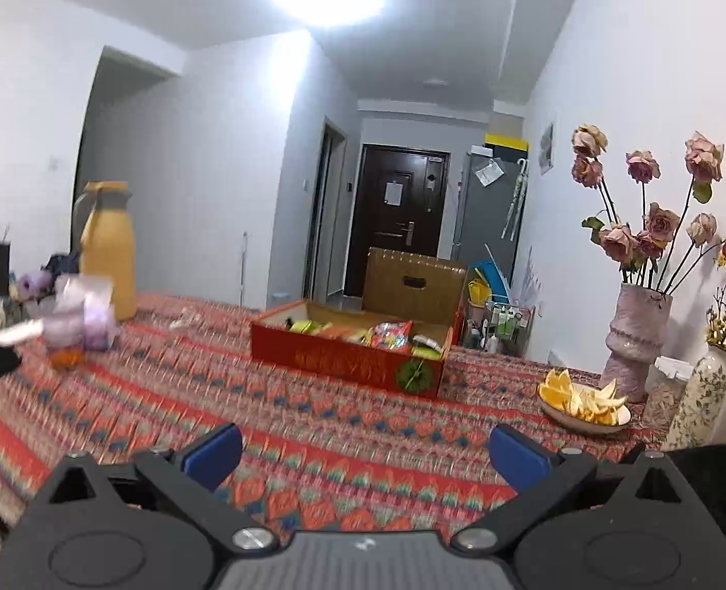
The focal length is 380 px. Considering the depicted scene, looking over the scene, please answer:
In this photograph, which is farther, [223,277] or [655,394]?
[223,277]

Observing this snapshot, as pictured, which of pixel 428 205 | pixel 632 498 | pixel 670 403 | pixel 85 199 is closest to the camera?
pixel 632 498

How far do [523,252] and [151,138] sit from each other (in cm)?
358.2

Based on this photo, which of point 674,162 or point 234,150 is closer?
point 674,162

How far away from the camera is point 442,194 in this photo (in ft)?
15.700

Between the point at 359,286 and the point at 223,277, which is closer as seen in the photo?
the point at 223,277

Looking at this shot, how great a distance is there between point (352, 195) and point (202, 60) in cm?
262.9

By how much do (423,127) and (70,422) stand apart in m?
5.052

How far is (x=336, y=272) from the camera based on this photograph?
490.8 cm

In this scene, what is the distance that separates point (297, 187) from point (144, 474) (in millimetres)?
3489

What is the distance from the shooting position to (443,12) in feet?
7.469

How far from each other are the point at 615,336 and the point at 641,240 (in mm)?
220

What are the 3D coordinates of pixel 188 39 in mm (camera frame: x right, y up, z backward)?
(-1641, 2490, -2770)

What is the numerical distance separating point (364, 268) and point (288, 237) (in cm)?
191.0

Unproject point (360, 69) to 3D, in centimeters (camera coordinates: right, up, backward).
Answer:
(-2.8, 243.3, -358.8)

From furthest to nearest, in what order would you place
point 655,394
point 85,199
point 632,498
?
1. point 85,199
2. point 655,394
3. point 632,498

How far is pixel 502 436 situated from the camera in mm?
115

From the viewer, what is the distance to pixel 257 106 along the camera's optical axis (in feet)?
9.536

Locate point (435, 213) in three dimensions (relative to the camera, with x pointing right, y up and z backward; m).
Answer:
(0.931, 1.071, -4.847)

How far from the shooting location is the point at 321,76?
3.294 m

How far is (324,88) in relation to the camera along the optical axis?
3.409 metres

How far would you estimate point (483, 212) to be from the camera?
3.075 m

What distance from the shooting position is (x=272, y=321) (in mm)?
690
